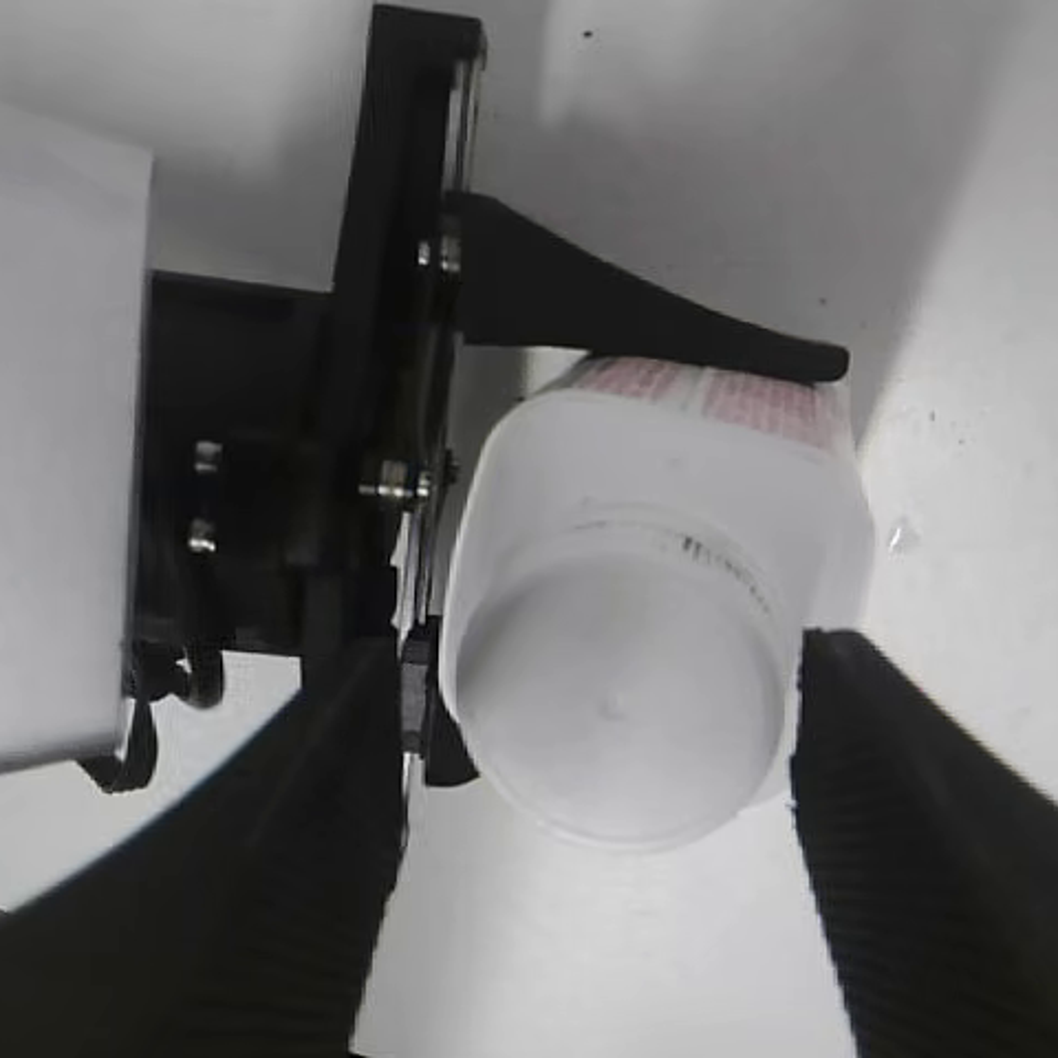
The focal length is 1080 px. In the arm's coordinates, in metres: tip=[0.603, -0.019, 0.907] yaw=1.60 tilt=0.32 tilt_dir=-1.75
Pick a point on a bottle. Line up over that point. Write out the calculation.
Bottle: pixel (666, 516)
Going straight down, the gripper lands at: (607, 704)
Gap right in the picture: about 0.002 m
Gap up in the picture: about 0.016 m
Picture right, in the arm's axes = (cos(yaw), sin(yaw)) = (cos(1.60), sin(1.60)) = (-0.029, 1.000)
Picture up, in the arm's axes = (-sin(yaw), cos(yaw)) = (-1.000, -0.029)
Move = gap right * picture right + gap up * picture up = 0.002 * (-0.029, 1.000) + 0.016 * (-1.000, -0.029) = (-0.016, 0.002) m
Goal = tip + move = (0.603, -0.019) + (-0.016, 0.002) = (0.587, -0.017) m
Length of the move = sqrt((-0.016)^2 + 0.002^2) = 0.016 m
Lined up already (within 0.02 m)? 0.016 < 0.02, so yes
